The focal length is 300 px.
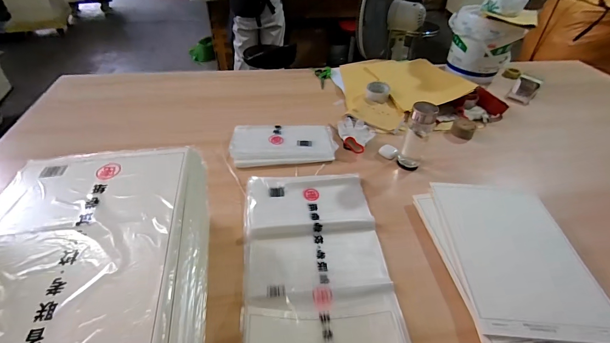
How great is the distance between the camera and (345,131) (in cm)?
98.2

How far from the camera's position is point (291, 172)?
85.7 centimetres

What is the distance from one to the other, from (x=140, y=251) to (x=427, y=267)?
54.3 centimetres

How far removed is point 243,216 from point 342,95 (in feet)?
2.161

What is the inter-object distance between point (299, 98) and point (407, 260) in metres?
0.811

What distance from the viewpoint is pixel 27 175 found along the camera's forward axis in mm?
508

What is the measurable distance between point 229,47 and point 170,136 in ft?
5.510

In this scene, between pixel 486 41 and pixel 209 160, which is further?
pixel 486 41

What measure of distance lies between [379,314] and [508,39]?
3.772ft

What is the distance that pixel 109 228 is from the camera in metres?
0.421

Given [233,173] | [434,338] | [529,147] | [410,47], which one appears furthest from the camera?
[410,47]

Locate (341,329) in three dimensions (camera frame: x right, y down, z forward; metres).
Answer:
(0.063, 0.273, 0.527)

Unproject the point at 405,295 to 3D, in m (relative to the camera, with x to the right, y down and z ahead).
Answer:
(0.197, 0.244, 0.599)

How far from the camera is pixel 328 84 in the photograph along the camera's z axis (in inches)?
49.55

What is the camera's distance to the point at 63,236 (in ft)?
1.349

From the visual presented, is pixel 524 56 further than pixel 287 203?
Yes

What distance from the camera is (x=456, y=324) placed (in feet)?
1.841

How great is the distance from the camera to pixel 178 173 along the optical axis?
19.96 inches

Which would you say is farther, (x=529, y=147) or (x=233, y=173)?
(x=529, y=147)

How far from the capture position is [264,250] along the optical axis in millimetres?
653

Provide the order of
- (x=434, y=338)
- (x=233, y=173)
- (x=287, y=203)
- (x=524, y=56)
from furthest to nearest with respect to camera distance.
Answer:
(x=524, y=56) → (x=233, y=173) → (x=287, y=203) → (x=434, y=338)

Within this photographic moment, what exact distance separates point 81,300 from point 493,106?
1.253 m

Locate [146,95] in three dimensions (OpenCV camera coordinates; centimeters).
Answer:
(-54.4, -26.2, 104.3)
